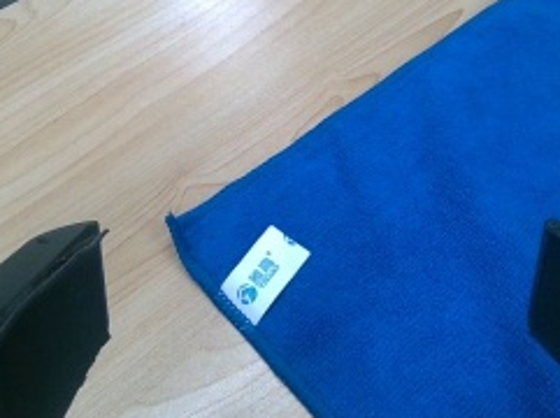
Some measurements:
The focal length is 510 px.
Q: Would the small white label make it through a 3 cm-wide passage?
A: Yes
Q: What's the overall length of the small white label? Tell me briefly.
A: Around 3.5 cm long.
